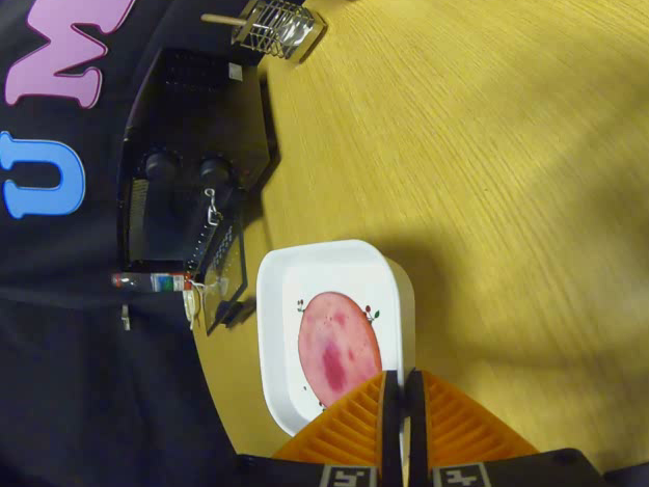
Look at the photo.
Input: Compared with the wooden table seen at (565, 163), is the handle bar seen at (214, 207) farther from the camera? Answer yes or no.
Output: Yes.
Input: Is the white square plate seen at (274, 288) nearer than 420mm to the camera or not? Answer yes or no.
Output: Yes.
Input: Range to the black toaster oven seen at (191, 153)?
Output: 346mm.
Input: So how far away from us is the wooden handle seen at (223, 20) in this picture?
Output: 376mm.
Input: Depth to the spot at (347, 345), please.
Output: 189mm.
